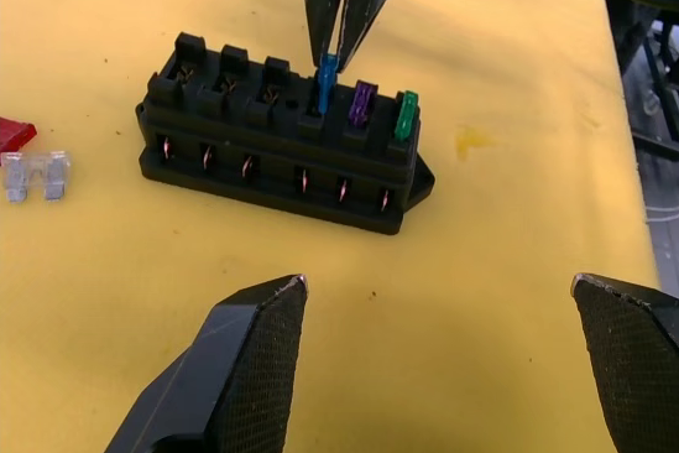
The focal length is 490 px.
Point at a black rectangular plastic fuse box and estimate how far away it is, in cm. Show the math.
Pixel: (282, 144)
Edge pixels: (143, 100), (430, 172)
Size in the image = √((430 − 143)² + (172 − 100)²) = 296 px
True size ≈ 10.4 cm
Depth = focal length × true size / size in the image = 490 × 10.4 / 296 = 17.2 cm
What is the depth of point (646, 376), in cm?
7.6
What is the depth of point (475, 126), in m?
0.231
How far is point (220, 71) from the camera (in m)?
0.170
